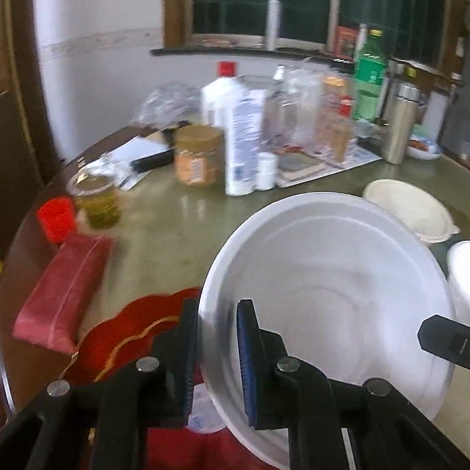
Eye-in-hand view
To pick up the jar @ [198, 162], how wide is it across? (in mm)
70 mm
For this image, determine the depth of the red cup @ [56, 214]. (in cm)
39.4 cm
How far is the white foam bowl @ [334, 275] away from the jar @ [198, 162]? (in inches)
12.4 in
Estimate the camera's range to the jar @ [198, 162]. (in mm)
427 mm
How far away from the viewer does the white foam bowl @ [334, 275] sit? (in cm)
15.5 cm
